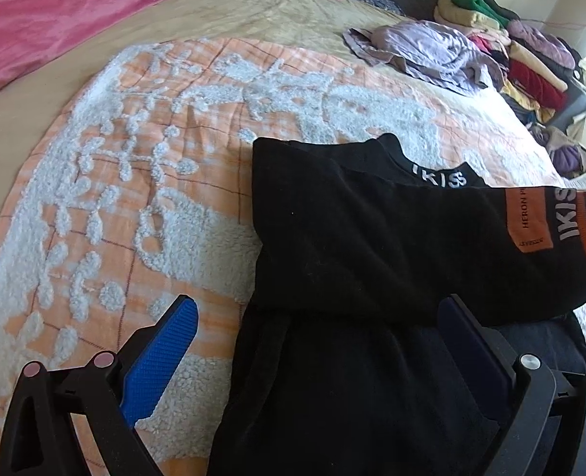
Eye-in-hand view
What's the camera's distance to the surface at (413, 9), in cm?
134.4
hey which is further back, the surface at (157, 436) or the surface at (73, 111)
surface at (73, 111)
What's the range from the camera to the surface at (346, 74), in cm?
45.4
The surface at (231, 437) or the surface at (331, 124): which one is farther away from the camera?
surface at (331, 124)
